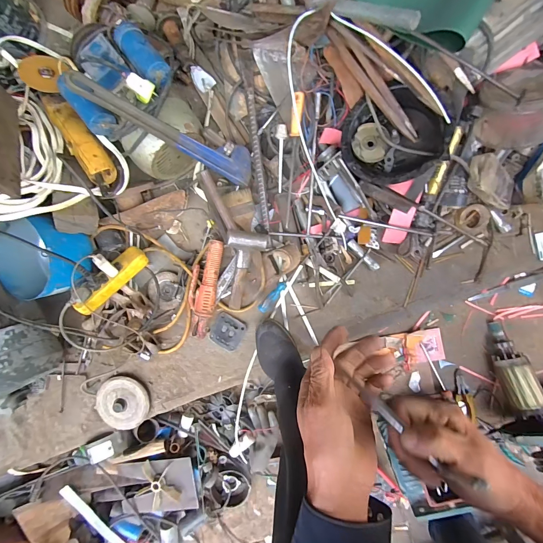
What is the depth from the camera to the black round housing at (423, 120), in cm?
57.9
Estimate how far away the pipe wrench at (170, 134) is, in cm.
59.4
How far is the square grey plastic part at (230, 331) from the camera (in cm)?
76.8
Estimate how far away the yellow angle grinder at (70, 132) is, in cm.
63.8
